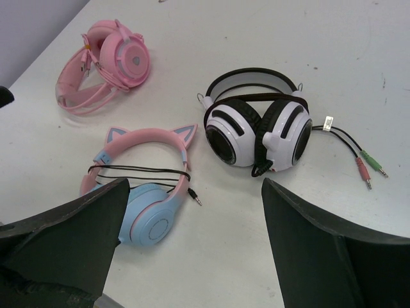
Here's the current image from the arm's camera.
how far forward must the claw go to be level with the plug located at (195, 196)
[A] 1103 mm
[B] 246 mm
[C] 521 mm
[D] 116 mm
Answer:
D
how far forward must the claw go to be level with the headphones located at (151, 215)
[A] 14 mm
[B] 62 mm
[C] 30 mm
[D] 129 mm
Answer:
B
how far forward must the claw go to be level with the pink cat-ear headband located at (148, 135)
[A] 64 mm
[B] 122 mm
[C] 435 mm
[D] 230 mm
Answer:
D
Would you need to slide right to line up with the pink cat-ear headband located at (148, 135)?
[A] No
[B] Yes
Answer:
A
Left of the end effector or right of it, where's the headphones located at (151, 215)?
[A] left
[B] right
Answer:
A
